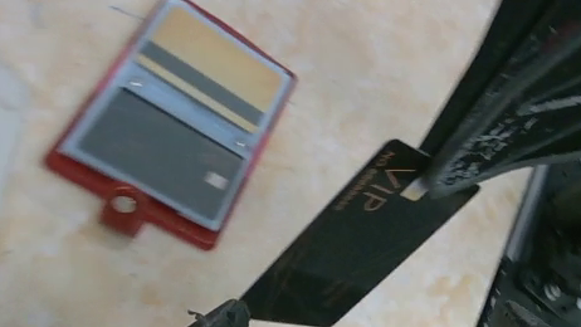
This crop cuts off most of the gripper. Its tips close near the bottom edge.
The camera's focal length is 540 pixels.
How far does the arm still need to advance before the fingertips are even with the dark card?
0.038 m.

